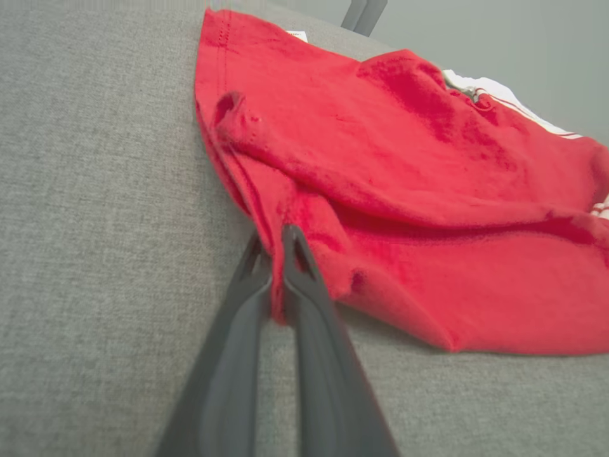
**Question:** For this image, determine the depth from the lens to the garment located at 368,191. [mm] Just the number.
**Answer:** 154

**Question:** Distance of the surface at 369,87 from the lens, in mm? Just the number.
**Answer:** 240

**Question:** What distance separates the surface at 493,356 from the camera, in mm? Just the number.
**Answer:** 149

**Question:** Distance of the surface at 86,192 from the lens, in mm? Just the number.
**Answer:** 108

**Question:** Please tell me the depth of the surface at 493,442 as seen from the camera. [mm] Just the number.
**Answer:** 129

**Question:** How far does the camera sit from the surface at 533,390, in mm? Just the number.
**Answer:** 148

